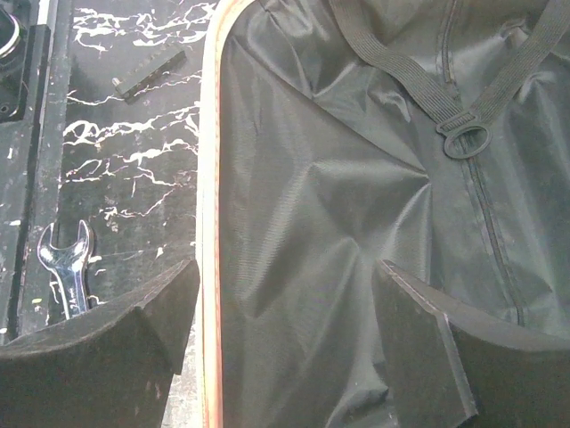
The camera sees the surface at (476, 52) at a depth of thirty-four centimetres.
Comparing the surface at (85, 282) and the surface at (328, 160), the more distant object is the surface at (85, 282).
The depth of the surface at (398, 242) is twenty-seven centimetres.
